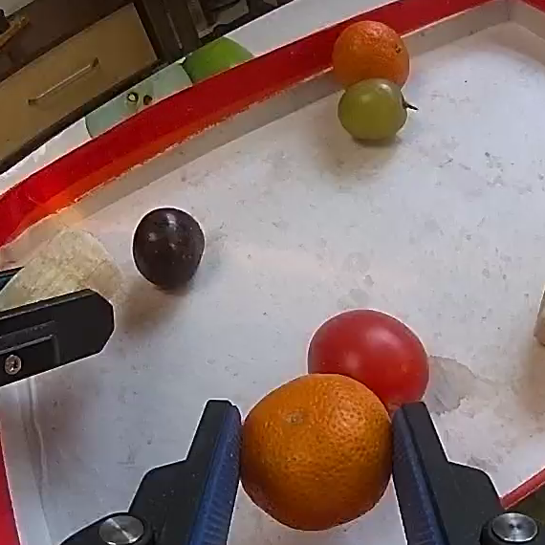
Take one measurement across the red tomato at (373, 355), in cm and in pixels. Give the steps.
True size ≈ 3.3 cm
Edges: (317, 329), (428, 381)
Apparent size = √((428 − 317)² + (381 − 329)²) = 123 px
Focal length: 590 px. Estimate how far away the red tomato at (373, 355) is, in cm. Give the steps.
Distance from the camera = focal length × true size / apparent size = 590 × 3.3 / 123 = 15.8 cm
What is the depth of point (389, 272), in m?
0.197
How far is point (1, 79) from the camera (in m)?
1.423
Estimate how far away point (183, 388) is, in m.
0.182
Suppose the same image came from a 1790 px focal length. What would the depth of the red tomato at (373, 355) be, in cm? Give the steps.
Distance from the camera = focal length × true size / apparent size = 1790 × 3.3 / 123 = 48.0 cm
